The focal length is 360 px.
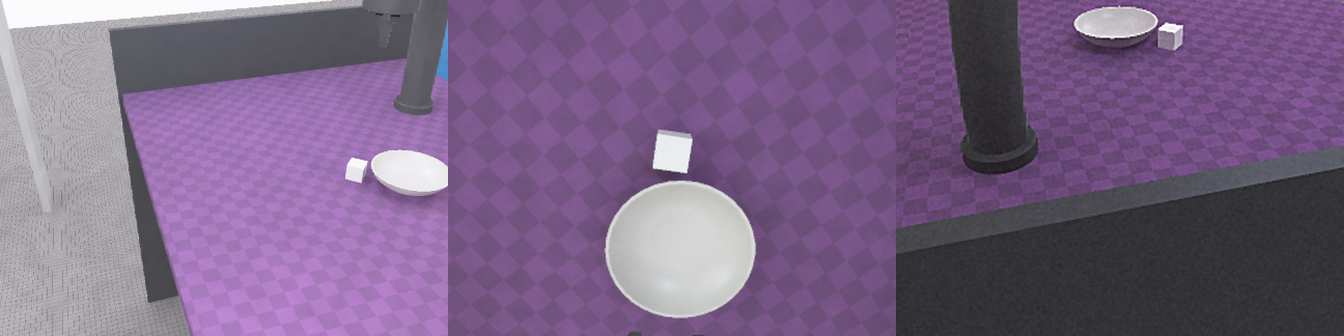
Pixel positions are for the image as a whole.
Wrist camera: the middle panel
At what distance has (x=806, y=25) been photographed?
318 mm

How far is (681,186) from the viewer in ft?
1.08

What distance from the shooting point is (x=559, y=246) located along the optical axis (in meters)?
0.36

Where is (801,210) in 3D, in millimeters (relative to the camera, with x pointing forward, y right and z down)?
(358, 128, 43)

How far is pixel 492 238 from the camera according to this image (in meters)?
0.36

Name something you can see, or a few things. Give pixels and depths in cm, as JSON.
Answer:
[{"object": "block", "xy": [672, 150], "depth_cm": 31.2}, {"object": "bowl", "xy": [680, 249], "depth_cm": 36.2}]

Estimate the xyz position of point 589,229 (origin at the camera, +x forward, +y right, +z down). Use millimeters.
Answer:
(361, -83, 63)

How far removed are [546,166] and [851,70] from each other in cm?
29.6

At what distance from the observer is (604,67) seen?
1.067ft

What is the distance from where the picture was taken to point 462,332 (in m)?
0.39

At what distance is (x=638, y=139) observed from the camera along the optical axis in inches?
13.40

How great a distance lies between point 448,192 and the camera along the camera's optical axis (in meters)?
0.35
